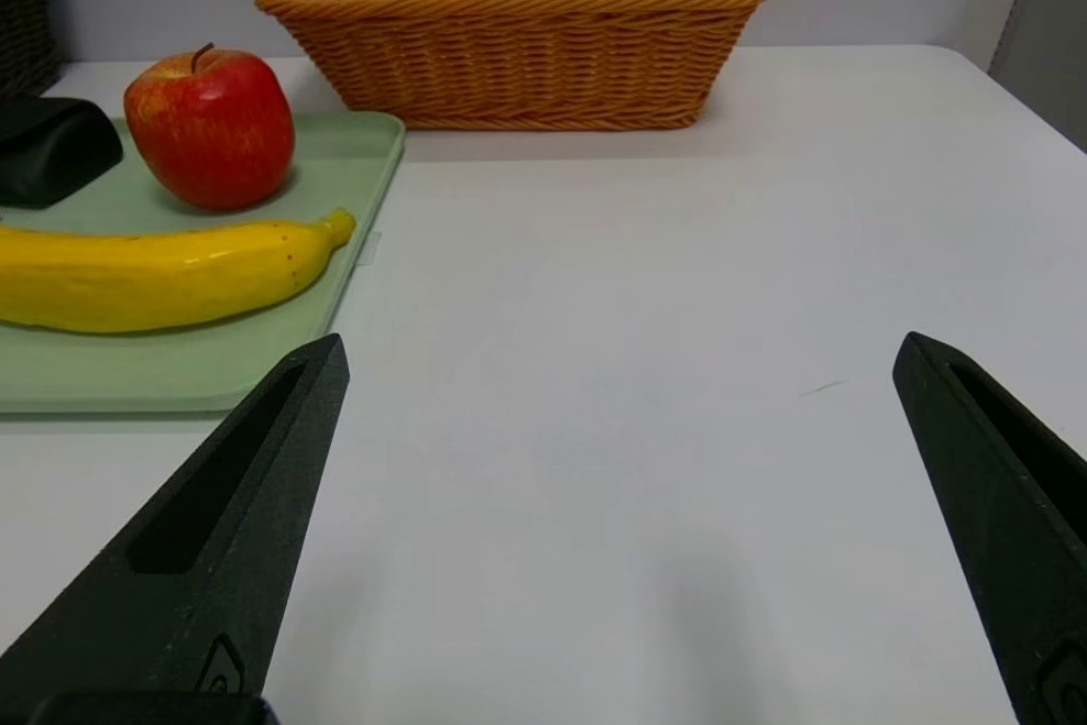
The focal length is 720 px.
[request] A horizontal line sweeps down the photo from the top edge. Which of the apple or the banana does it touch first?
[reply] the apple
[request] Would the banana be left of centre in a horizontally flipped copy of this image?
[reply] no
